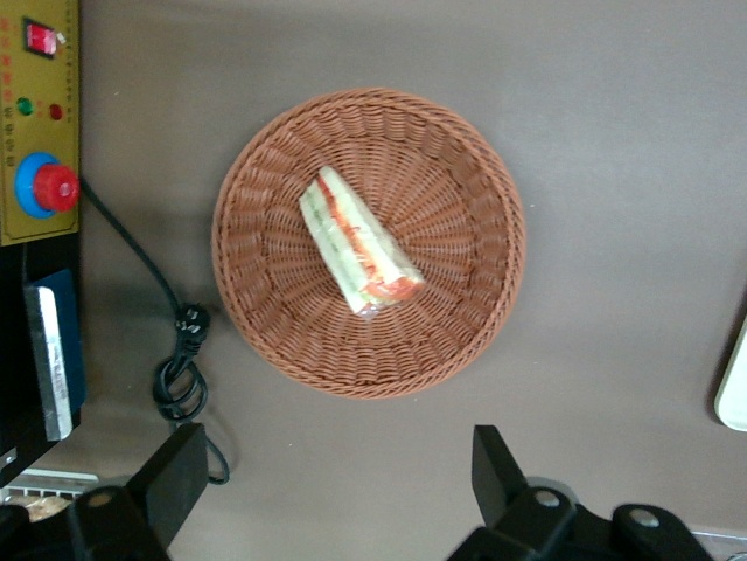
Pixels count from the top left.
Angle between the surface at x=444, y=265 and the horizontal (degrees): 3°
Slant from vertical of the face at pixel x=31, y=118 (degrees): 0°
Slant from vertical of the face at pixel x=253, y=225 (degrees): 31°
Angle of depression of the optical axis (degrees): 77°
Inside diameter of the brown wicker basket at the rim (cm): 28 centimeters
